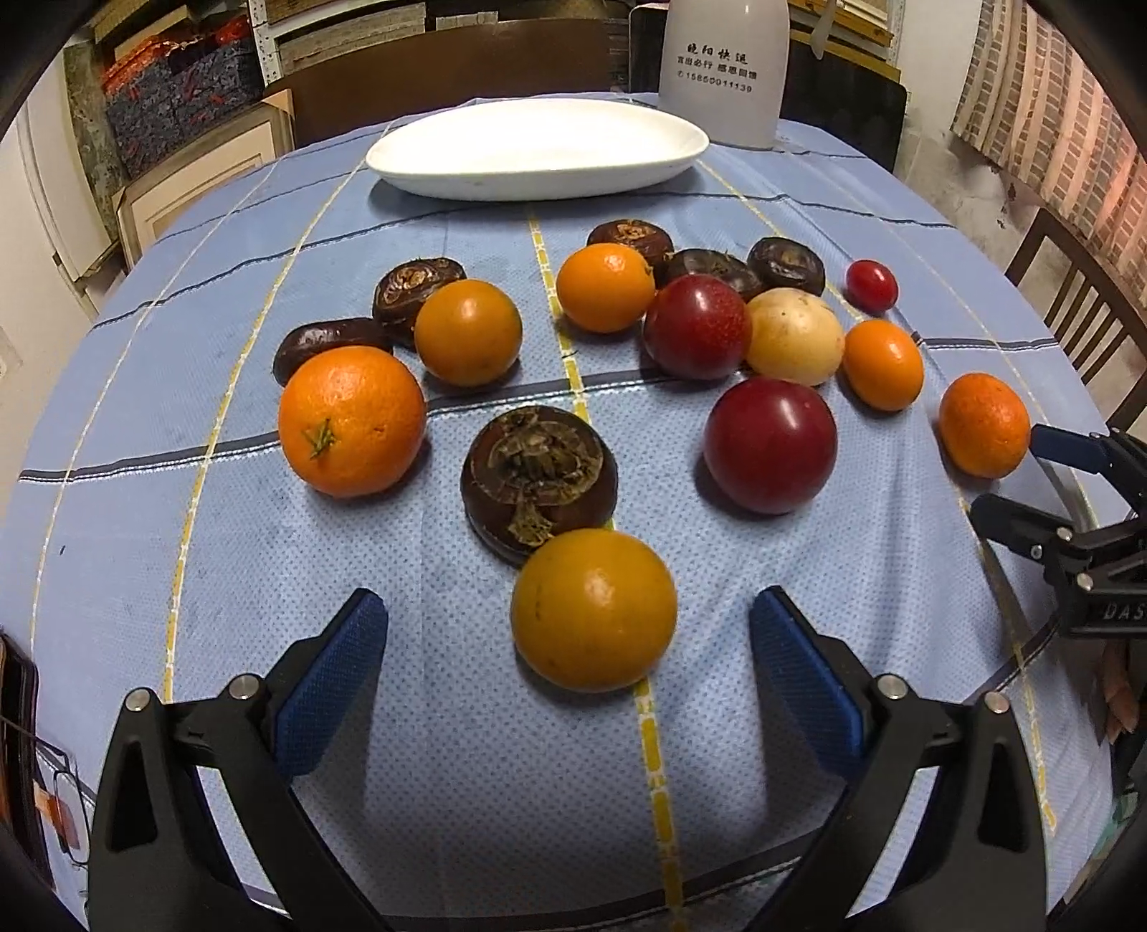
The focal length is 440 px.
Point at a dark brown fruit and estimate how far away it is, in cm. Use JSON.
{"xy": [539, 474], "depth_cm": 10.4}
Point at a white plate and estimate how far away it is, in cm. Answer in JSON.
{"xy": [535, 147], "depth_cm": 29.3}
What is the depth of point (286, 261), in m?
0.219
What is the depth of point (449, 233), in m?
0.218
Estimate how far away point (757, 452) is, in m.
0.107
